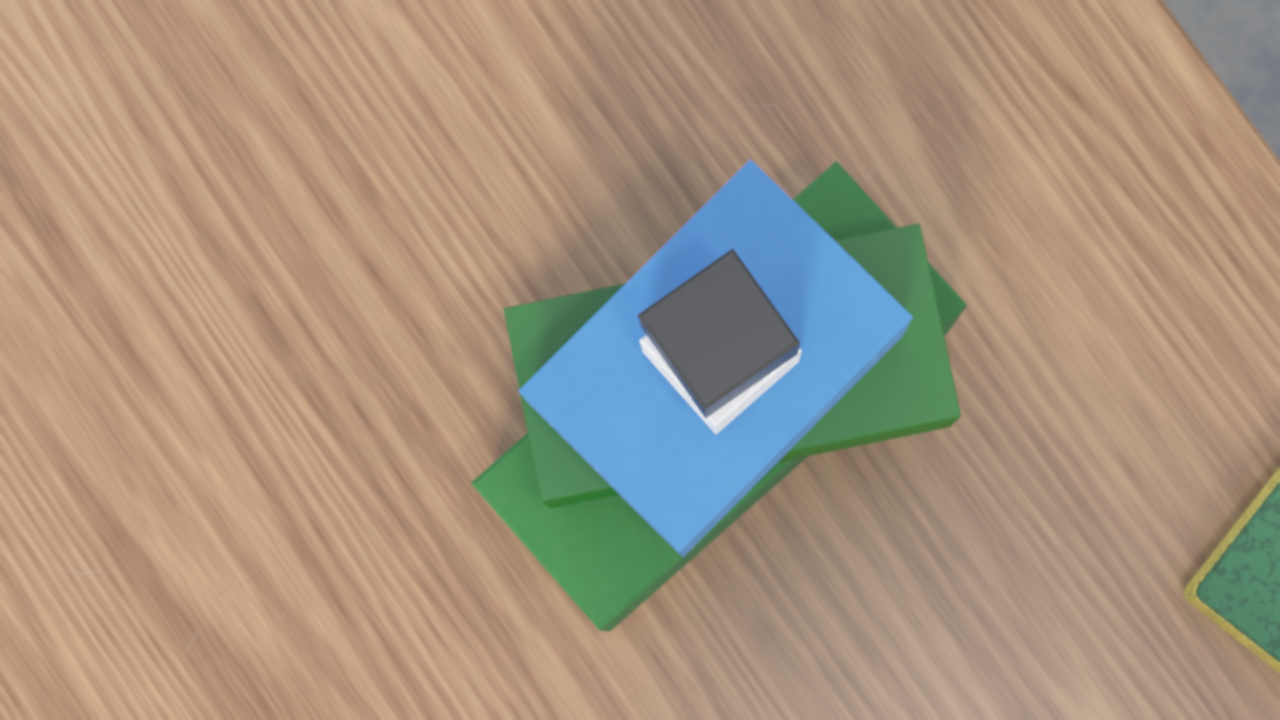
Input: Give me the range from the camera to the block at [656, 418]. [centimeters] Tell me briefly.
Output: Roughly 74.3 cm.
Input: In terms of depth, which comes first from the camera: the point at [520, 414] or the cube at [719, 333]? Tell me briefly.
Output: I'd say the cube at [719, 333].
Input: When you look at this photo, can you tell me which of the two, the point at [14, 465] or the point at [911, 344], is positioned farther away from the camera that took it? Tell me briefly.
Output: My answer is the point at [14, 465].
Input: How far is the cube at [719, 333] to the block at [656, 418] (centimeters)? Tell me briefly.
Output: Close to 6.4 cm.
